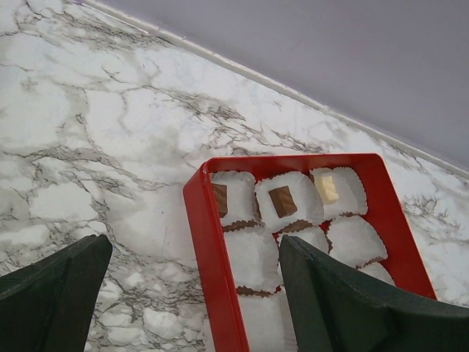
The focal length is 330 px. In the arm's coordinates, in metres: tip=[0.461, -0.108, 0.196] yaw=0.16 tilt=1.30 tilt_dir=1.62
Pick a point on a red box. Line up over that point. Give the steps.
Red box: at (403, 264)
Where the gripper would land: (126, 293)
Offset right in the picture: about 0.319 m
Offset up in the picture: about 0.043 m
Picture right, in the arm's axes = (cos(yaw), sin(yaw)) = (cos(0.16), sin(0.16)) = (0.987, 0.159)
Picture up, in the arm's axes = (-sin(yaw), cos(yaw)) = (-0.159, 0.987)
Move = offset right * picture right + offset up * picture up = 0.319 * (0.987, 0.159) + 0.043 * (-0.159, 0.987) = (0.308, 0.093) m
New position = tip + move = (0.461, -0.108) + (0.308, 0.093) = (0.769, -0.015) m
Length of the move = sqrt(0.308^2 + 0.093^2) = 0.322 m
Lined up to begin with (within 0.02 m)? 0.322 >= 0.02, so no
